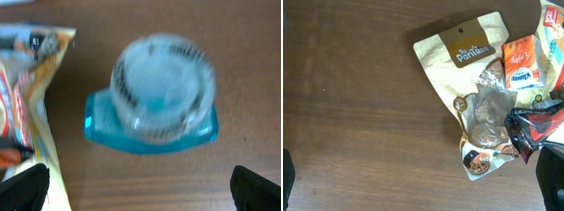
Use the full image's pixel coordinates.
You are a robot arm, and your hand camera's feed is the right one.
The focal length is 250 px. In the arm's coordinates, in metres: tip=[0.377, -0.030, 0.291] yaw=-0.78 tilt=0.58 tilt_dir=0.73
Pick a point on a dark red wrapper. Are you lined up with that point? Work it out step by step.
Dark red wrapper: at (537, 126)
Going straight down, the gripper lands at: (408, 118)
Gap right in the image ≈ 0.179 m
Gap up in the image ≈ -0.006 m
Image right, in the arm's axes = (cos(yaw), sin(yaw)) = (cos(-0.78), sin(-0.78)) = (0.711, -0.703)
Image up, in the arm's axes = (-sin(yaw), cos(yaw)) = (0.703, 0.711)
Move = gap right × image right + gap up × image up = 0.179 × (0.711, -0.703) + (-0.006) × (0.703, 0.711) = (0.123, -0.130) m
Goal = tip + move = (0.377, -0.030) + (0.123, -0.130) = (0.500, -0.160) m
Length of the move = √(0.123² + (-0.130)²) = 0.179 m
Lined up (within 0.02 m)? 0.179 ≥ 0.02, so no
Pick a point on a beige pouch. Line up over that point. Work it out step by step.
Beige pouch: at (466, 57)
Going straight down, the gripper lands at: (408, 118)
Gap right in the image ≈ 0.084 m
Gap up in the image ≈ 0.093 m
Image right, in the arm's axes = (cos(yaw), sin(yaw)) = (cos(-0.78), sin(-0.78)) = (0.711, -0.703)
Image up, in the arm's axes = (-sin(yaw), cos(yaw)) = (0.703, 0.711)
Move = gap right × image right + gap up × image up = 0.084 × (0.711, -0.703) + 0.093 × (0.703, 0.711) = (0.125, 0.007) m
Goal = tip + move = (0.377, -0.030) + (0.125, 0.007) = (0.502, -0.023) m
Length of the move = √(0.125² + 0.007²) = 0.125 m
Lined up to begin with (within 0.02 m)? 0.125 ≥ 0.02, so no
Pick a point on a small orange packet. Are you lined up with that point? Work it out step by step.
Small orange packet: at (523, 63)
Going straight down, the gripper lands at: (408, 118)
Gap right in the image ≈ 0.162 m
Gap up in the image ≈ 0.082 m
Image right, in the arm's axes = (cos(yaw), sin(yaw)) = (cos(-0.78), sin(-0.78)) = (0.711, -0.703)
Image up, in the arm's axes = (-sin(yaw), cos(yaw)) = (0.703, 0.711)
Move = gap right × image right + gap up × image up = 0.162 × (0.711, -0.703) + 0.082 × (0.703, 0.711) = (0.173, -0.056) m
Goal = tip + move = (0.377, -0.030) + (0.173, -0.056) = (0.550, -0.086) m
Length of the move = √(0.173² + (-0.056)²) = 0.182 m
Lined up (within 0.02 m)? 0.182 ≥ 0.02, so no
